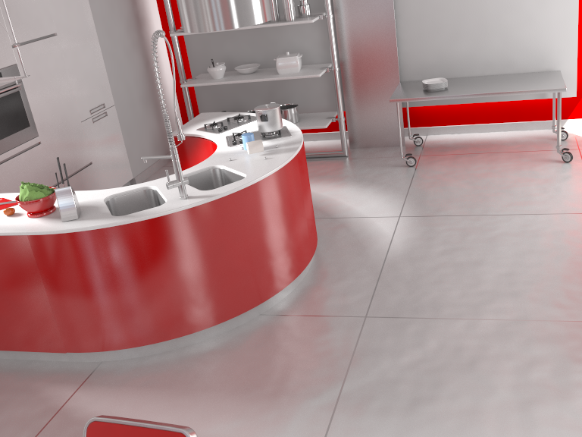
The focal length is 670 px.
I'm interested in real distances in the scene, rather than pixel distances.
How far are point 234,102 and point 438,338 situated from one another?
4.44 m

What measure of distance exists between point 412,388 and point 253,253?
1.28 m

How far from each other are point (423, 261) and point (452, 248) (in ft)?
0.89

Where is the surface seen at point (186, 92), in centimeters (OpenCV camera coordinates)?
(-111, -134, 720)

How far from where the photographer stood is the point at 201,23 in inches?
179

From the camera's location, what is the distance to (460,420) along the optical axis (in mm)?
3117

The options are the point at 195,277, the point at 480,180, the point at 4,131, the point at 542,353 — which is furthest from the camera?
the point at 480,180

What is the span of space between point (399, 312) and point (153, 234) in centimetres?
153

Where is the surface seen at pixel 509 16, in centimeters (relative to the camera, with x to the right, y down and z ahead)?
(208, -192, 629)

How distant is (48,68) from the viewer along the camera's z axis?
19.1 ft

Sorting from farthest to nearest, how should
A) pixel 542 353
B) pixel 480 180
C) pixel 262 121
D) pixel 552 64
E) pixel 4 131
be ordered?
pixel 552 64, pixel 480 180, pixel 4 131, pixel 262 121, pixel 542 353

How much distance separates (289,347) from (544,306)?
1521 millimetres

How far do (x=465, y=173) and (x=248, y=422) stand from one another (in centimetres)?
355

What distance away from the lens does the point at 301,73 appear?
6632 mm

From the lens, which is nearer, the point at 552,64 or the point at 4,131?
the point at 4,131

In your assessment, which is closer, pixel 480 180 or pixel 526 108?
pixel 480 180

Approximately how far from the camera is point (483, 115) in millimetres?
7036

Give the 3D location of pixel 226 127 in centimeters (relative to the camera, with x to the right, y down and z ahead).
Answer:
(-49, -70, 515)

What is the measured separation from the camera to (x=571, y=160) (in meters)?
5.89

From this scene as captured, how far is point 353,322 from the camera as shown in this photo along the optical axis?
404cm

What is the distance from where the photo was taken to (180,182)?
12.6ft

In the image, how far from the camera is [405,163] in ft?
21.4

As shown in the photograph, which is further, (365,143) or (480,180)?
(365,143)
